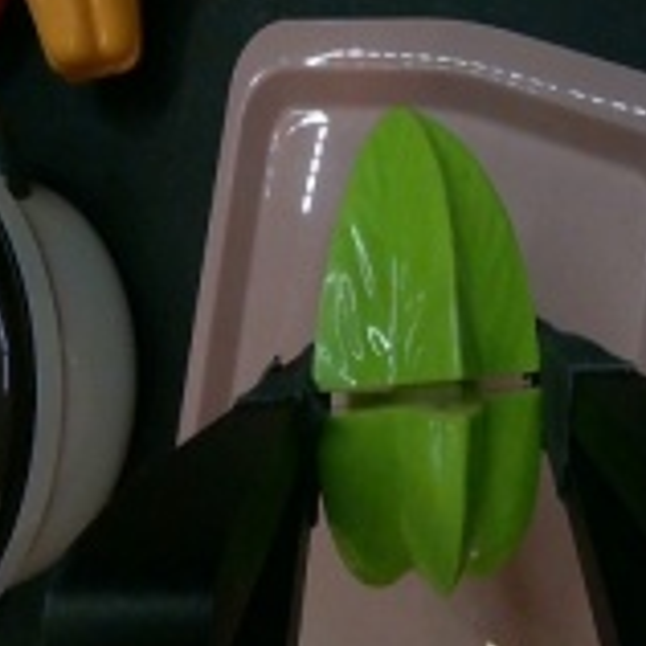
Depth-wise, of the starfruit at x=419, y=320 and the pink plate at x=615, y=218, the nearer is the starfruit.
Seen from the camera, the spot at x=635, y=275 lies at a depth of 181 mm.
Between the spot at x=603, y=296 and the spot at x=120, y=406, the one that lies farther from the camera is the spot at x=120, y=406.
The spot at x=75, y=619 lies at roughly 76 mm from the camera.
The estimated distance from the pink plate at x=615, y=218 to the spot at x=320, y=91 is 98 mm.
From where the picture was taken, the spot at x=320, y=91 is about 211 mm away.
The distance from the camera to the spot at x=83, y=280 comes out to 212 mm.
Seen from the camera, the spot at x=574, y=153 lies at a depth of 186 mm.
